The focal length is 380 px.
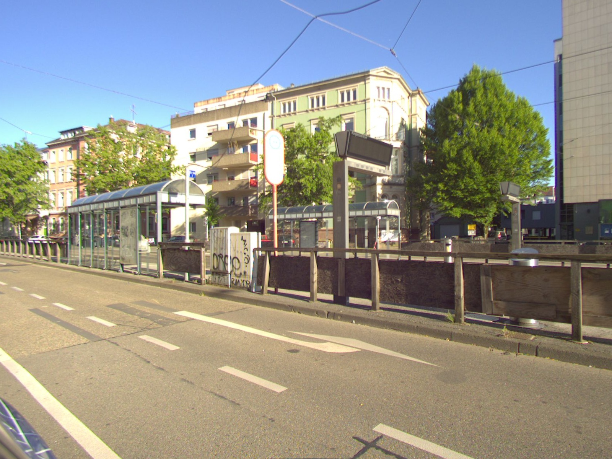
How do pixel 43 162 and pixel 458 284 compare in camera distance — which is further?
pixel 43 162

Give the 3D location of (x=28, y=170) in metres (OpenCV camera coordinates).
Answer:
(-39.20, -8.19, 54.90)

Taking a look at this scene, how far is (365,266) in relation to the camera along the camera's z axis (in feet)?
21.8

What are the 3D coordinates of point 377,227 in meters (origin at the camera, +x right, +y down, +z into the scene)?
(3.80, -0.13, 20.22)

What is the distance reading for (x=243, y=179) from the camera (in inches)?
1679

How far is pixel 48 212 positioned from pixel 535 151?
67578 millimetres

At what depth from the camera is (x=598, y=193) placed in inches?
1243

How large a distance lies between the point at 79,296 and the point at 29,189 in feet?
185

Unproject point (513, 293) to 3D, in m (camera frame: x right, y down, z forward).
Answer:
(2.76, 0.83, 5.01)

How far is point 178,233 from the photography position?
47.3m

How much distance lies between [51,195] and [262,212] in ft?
135

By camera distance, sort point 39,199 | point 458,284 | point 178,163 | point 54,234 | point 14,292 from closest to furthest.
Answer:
point 458,284 → point 14,292 → point 178,163 → point 39,199 → point 54,234

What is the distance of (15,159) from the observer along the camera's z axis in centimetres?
5547

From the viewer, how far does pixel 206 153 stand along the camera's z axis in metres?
45.4

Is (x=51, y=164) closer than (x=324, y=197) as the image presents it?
No

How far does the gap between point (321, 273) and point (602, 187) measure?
34.6 metres

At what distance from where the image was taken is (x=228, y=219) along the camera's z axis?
43472 mm

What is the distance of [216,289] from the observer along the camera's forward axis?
915cm

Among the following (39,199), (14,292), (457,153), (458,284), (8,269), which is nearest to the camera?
(458,284)

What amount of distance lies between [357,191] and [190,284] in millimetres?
27439

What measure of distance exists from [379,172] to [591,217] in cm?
3334

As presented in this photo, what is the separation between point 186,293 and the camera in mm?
9344

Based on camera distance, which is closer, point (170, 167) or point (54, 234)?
point (170, 167)
